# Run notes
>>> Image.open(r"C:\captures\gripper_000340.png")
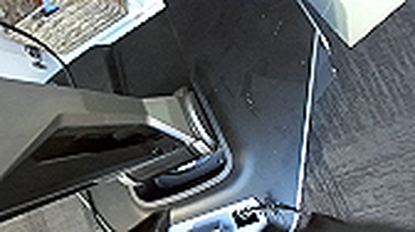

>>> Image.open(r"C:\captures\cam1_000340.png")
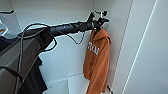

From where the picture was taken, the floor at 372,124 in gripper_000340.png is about 587 mm away.
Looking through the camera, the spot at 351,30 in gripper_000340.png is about 498 mm away.
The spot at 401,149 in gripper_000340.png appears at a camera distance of 564 mm.
